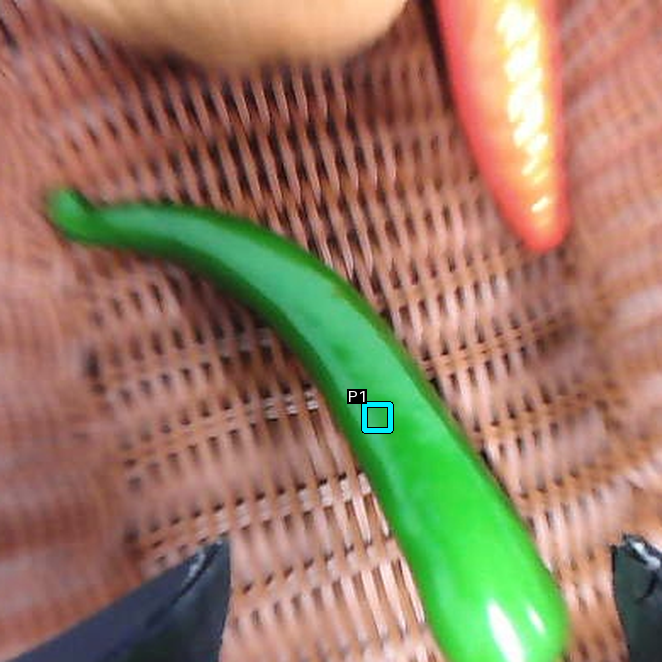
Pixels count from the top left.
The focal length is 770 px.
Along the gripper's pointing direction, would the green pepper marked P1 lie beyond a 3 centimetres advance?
Yes.

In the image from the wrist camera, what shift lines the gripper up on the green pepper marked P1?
Slide 1.1 centimetres to the left and 0.7 centimetres up.

